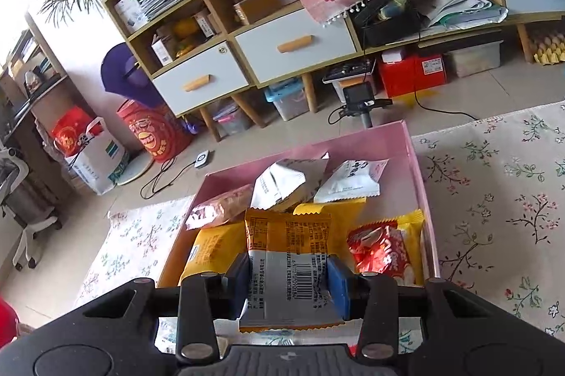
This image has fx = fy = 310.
I'd like the distance from the camera to the floral cloth at (521, 189). Answer in cm. Leave out the unit. Answer: 22.9
How wide do my fingers need to spread to hold the white packet at (289, 181) (cm)? Leave out the unit. Answer: 6.7
Estimate, in the real 3D scene, the distance from the yellow chip packet at (215, 249) to the floral cloth at (521, 189). Answer in cm. Leave out the unit. Answer: 29.6
Need depth of the white packet at (289, 181) from the camera. Answer in cm. Leave out the unit. Answer: 28.9
